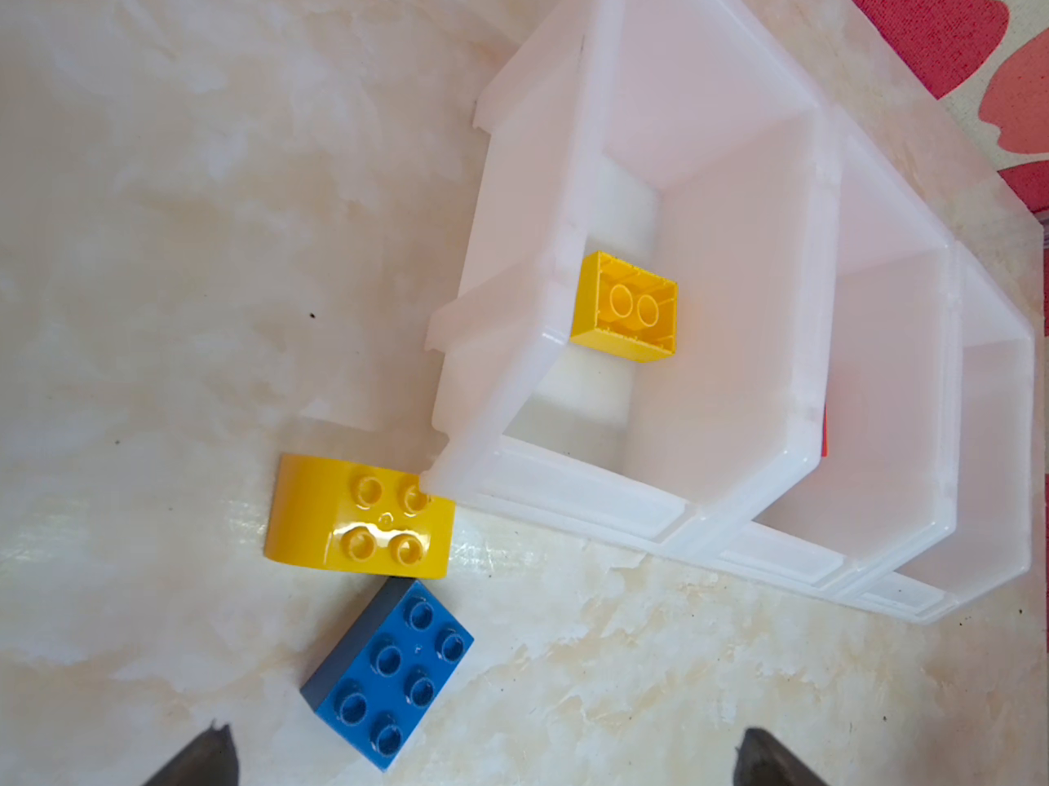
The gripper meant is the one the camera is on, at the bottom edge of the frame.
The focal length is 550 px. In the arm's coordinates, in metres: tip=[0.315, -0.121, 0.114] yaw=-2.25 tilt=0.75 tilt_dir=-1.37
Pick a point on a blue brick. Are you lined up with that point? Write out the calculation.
Blue brick: pixel (389, 675)
Spot straight below the gripper: (319, 632)
Offset right in the image ≈ 0.016 m
Offset up in the image ≈ -0.010 m
Image right, in the arm's axes = (cos(yaw), sin(yaw)) = (cos(-2.25), sin(-2.25)) = (-0.628, -0.778)
Image up, in the arm's axes = (-sin(yaw), cos(yaw)) = (0.778, -0.628)
Move = offset right × image right + offset up × image up = 0.016 × (-0.628, -0.778) + (-0.010) × (0.778, -0.628) = (-0.018, -0.006) m
Target = tip + move = (0.315, -0.121) + (-0.018, -0.006) = (0.297, -0.127) m
Distance to move = √((-0.018)² + (-0.006)²) = 0.019 m
Lined up (within 0.02 m)? 0.019 < 0.02, so yes
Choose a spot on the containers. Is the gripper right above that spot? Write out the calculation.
Containers: pixel (568, 492)
Spot straight below the gripper: (319, 632)
Offset right in the image ≈ 0.074 m
Offset up in the image ≈ 0.043 m
Image right, in the arm's axes = (cos(yaw), sin(yaw)) = (cos(-2.25), sin(-2.25)) = (-0.628, -0.778)
Image up, in the arm's axes = (-sin(yaw), cos(yaw)) = (0.778, -0.628)
Move = offset right × image right + offset up × image up = 0.074 × (-0.628, -0.778) + 0.043 × (0.778, -0.628) = (-0.013, -0.085) m
Target = tip + move = (0.315, -0.121) + (-0.013, -0.085) = (0.302, -0.206) m
Distance to move = √((-0.013)² + (-0.085)²) = 0.086 m
Lined up (within 0.02 m)? 0.086 ≥ 0.02, so no
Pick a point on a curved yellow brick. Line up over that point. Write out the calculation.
Curved yellow brick: pixel (357, 530)
Spot straight below the gripper: (319, 632)
Offset right in the image ≈ 0.005 m
Offset up in the image ≈ 0.032 m
Image right, in the arm's axes = (cos(yaw), sin(yaw)) = (cos(-2.25), sin(-2.25)) = (-0.628, -0.778)
Image up, in the arm's axes = (-sin(yaw), cos(yaw)) = (0.778, -0.628)
Move = offset right × image right + offset up × image up = 0.005 × (-0.628, -0.778) + 0.032 × (0.778, -0.628) = (0.022, -0.024) m
Target = tip + move = (0.315, -0.121) + (0.022, -0.024) = (0.337, -0.145) m
Distance to move = √(0.022² + (-0.024)²) = 0.033 m
Lined up before the move (within 0.02 m)? 0.033 ≥ 0.02, so no
